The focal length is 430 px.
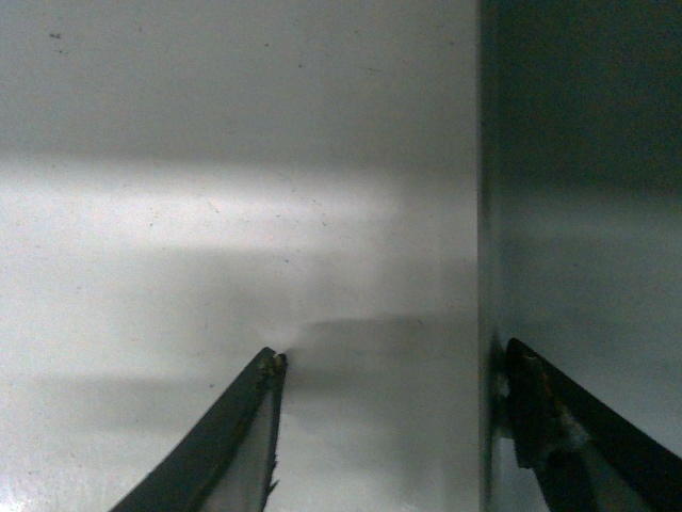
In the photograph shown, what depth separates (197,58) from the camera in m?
0.11

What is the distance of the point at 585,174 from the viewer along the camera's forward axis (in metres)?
0.11

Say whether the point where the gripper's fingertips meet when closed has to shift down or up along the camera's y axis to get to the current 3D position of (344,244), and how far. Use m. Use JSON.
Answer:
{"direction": "up", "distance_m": 0.027}

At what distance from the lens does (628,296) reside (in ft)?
0.34

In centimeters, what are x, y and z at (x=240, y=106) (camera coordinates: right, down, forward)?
(-2.7, -3.9, 10.6)

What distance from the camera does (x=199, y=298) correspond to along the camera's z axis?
10.2 centimetres

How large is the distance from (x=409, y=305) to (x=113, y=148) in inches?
3.23

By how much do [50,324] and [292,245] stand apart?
2.46 inches

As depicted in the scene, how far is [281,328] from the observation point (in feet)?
0.34

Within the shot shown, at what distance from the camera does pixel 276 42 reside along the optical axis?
0.11 meters

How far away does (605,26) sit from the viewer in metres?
0.11

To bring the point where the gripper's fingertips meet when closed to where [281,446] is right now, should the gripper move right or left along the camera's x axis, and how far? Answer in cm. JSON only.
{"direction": "left", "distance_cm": 2.5}

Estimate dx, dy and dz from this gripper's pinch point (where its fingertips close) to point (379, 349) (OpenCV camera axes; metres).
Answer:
(-0.001, -0.002, 0.002)

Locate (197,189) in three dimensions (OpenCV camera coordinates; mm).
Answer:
(-37, -18, 105)

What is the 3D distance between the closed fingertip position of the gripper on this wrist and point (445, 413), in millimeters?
19

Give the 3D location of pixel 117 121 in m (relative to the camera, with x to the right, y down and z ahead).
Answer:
(-0.057, -0.035, 0.106)

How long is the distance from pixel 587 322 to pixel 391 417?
5.2cm

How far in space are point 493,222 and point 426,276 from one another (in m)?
0.02

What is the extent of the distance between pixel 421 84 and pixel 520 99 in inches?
1.08

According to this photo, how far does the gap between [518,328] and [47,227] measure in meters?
0.12

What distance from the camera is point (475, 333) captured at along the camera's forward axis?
0.10 meters

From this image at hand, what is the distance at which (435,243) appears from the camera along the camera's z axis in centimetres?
10.1
